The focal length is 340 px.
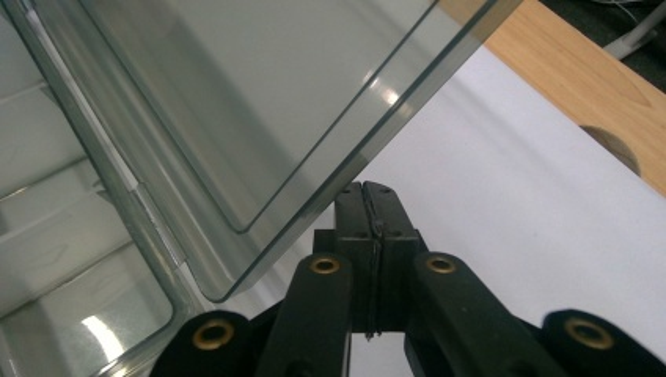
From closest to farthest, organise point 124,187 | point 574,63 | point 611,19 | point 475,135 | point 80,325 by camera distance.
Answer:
point 124,187
point 80,325
point 475,135
point 574,63
point 611,19

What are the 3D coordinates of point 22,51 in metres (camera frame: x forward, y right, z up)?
(0.148, -0.135, 0.060)

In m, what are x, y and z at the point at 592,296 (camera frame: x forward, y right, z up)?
(0.148, 0.114, -0.047)

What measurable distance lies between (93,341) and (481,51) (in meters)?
0.240

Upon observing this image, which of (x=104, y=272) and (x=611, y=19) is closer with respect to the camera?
(x=104, y=272)

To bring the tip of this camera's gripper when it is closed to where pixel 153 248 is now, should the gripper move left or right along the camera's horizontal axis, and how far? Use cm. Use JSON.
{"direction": "left", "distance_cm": 6.1}

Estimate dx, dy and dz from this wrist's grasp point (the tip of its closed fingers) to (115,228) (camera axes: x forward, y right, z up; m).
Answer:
(0.015, -0.090, -0.009)

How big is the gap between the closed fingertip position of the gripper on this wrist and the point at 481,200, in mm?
81

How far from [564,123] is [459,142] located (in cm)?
6.5

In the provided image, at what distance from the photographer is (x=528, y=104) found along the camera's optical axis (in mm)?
191

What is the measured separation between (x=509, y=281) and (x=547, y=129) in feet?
0.298

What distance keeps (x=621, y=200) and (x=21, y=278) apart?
0.847 ft

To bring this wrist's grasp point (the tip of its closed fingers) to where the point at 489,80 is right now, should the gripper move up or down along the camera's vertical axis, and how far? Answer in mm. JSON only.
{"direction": "up", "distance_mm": 68}

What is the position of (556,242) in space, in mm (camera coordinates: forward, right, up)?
(158, 104, -25)

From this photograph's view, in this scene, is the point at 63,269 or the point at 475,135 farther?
the point at 475,135

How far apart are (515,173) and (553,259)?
4.4 centimetres

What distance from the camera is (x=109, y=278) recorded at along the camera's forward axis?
13.4cm

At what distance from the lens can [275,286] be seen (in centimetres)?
13.3

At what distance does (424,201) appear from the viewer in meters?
0.161

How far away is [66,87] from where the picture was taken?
11.8 cm

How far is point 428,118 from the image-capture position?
18.1 centimetres

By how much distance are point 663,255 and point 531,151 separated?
0.074 m

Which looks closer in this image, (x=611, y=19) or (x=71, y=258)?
(x=71, y=258)

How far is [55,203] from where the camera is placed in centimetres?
14.5

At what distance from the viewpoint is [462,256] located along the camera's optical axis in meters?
0.151

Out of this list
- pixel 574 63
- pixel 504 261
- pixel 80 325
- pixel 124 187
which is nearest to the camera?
pixel 124 187

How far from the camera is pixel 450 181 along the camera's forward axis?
6.55 inches
